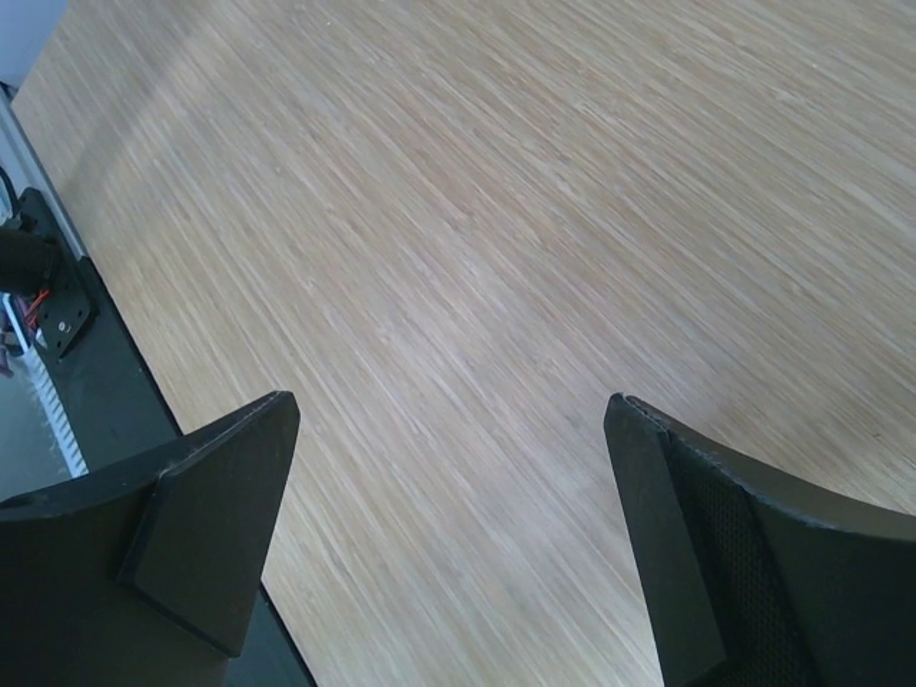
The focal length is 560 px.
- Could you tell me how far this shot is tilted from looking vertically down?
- 28°
